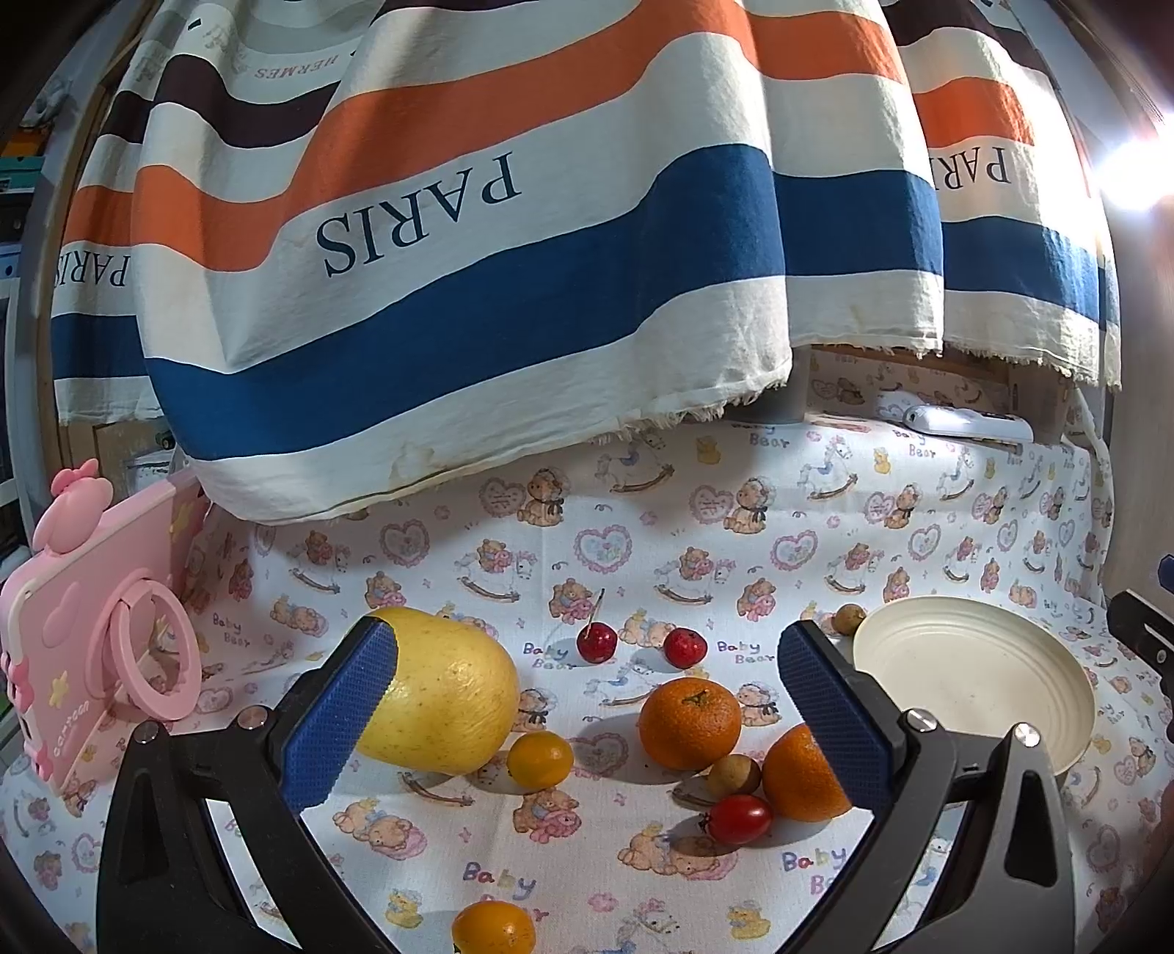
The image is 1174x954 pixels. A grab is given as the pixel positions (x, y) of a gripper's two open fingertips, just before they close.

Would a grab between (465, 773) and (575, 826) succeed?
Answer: No

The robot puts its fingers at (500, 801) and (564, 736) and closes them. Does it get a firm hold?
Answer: Yes

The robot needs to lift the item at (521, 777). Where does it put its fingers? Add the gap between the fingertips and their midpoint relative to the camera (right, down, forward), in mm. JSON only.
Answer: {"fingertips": [[486, 774], [597, 765]], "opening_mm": 53, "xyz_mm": [-20, 133, 183]}

